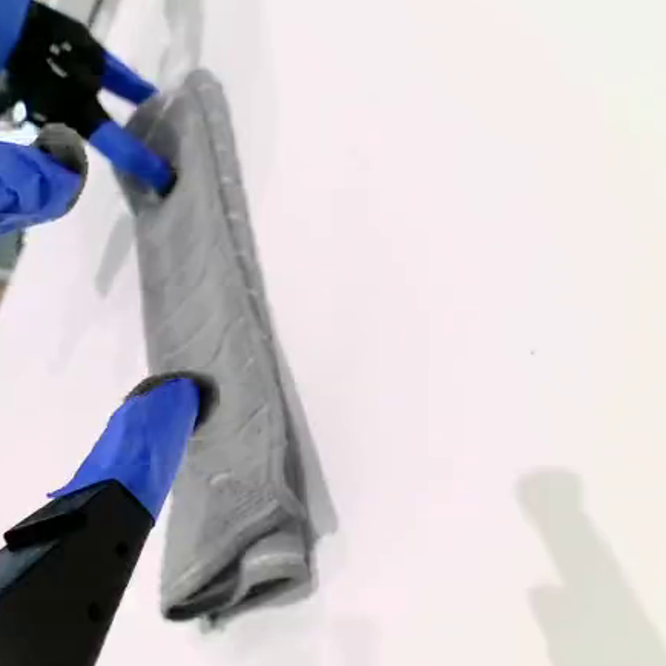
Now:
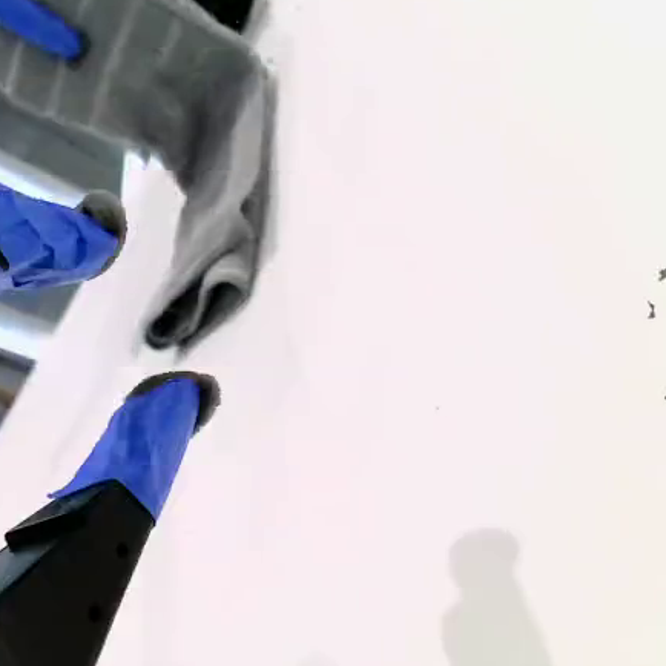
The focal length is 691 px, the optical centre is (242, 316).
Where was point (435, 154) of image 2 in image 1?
[489, 92]
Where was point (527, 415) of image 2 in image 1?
[646, 361]
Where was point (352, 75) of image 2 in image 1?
[363, 0]
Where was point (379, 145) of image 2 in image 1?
[415, 80]
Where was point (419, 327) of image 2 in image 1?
[505, 275]
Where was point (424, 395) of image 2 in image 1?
[523, 342]
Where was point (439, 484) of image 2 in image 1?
[557, 428]
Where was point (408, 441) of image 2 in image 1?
[513, 387]
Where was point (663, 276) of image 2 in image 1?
out of view
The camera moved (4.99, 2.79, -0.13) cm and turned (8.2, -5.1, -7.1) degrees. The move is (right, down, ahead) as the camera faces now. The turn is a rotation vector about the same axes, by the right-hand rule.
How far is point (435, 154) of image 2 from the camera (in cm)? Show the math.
Match in image 1: (489, 92)
Lens distortion: small
Corrected for the turn = (489, 92) rotated by (-8.2, 5.1, 7.1) degrees = (572, 226)
Shift in x = 572 - 435 = 137 px
Pixels from centre = 572 - 242 = 330 px
Depth = (focal length * move right - pixels from centre * move ahead) / shift = (691 * 4.99 - 330 * (-0.13)) / 137 = (3448.09 - (-42.9)) / 137 = 3490.99 / 137 = 25.5 cm
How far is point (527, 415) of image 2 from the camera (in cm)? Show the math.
Match in image 1: (646, 361)
Lens distortion: small
Corrected for the turn = (646, 361) rotated by (-8.2, 5.1, 7.1) degrees = (729, 526)
Shift in x = 729 - 527 = 202 px
Pixels from centre = 729 - 242 = 487 px
Depth = (focal length * move right - pixels from centre * move ahead) / shift = (691 * 4.99 - 487 * (-0.13)) / 202 = (3448.09 - (-63.31)) / 202 = 3511.4 / 202 = 17.4 cm
